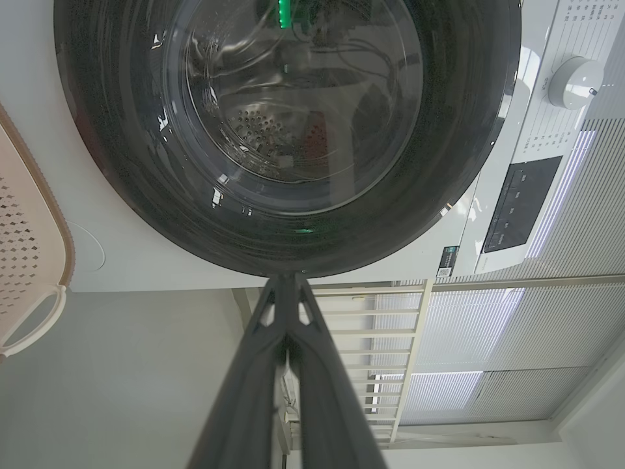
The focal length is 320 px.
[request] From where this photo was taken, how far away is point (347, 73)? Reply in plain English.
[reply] The distance from the camera to point (347, 73) is 401 mm.
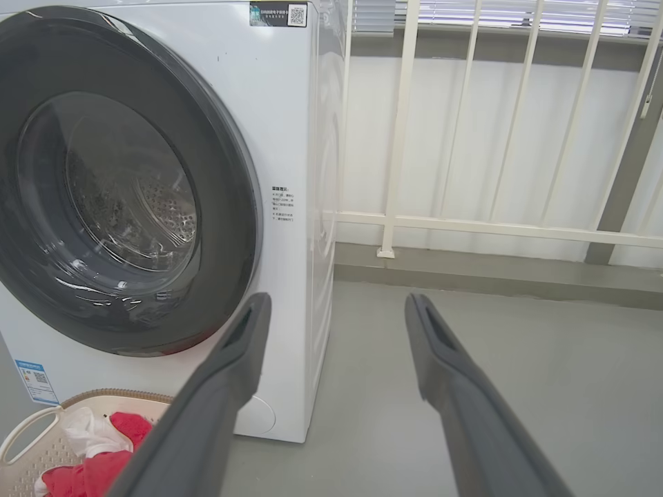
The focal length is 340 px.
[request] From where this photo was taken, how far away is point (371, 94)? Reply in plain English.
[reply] The distance from the camera to point (371, 94) is 1362 mm.
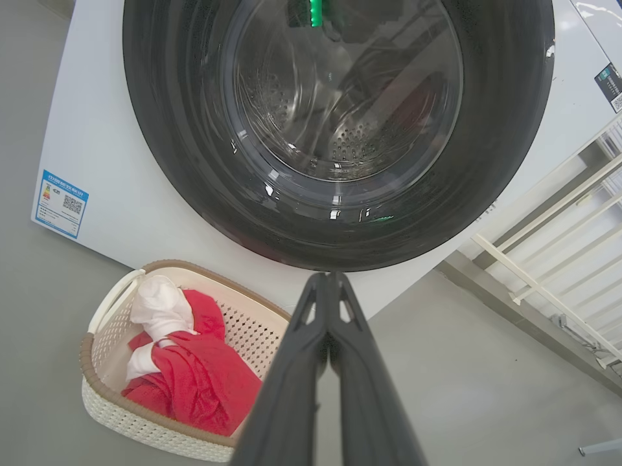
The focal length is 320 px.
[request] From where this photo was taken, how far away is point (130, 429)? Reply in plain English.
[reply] The distance from the camera to point (130, 429) is 379 mm.
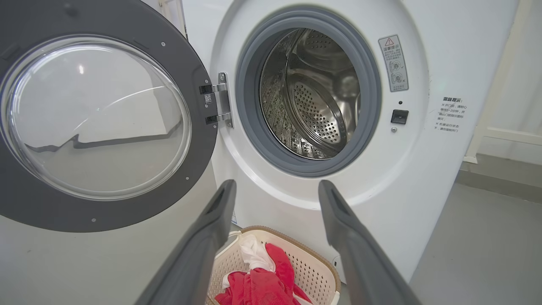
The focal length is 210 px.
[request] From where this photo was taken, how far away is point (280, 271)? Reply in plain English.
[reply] The distance from the camera to point (280, 271) is 563 mm.
